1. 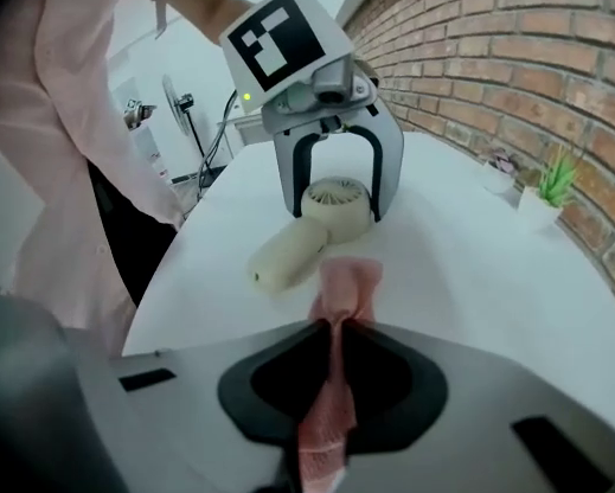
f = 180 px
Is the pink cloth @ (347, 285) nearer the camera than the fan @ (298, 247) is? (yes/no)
yes
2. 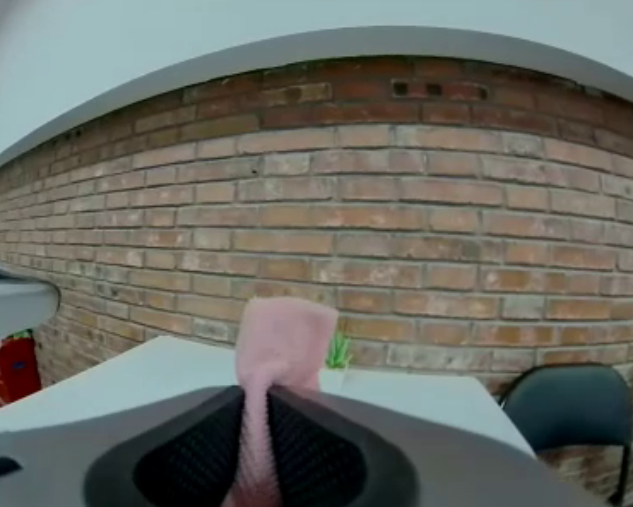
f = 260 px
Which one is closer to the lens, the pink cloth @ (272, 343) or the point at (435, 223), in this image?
pink cloth @ (272, 343)
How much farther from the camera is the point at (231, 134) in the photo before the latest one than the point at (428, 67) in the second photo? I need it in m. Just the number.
1.427
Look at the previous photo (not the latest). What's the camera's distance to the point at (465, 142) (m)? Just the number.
0.302
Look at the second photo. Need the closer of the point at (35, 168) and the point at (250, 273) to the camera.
point at (250, 273)
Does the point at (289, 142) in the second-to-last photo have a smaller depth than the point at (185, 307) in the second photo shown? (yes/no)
yes
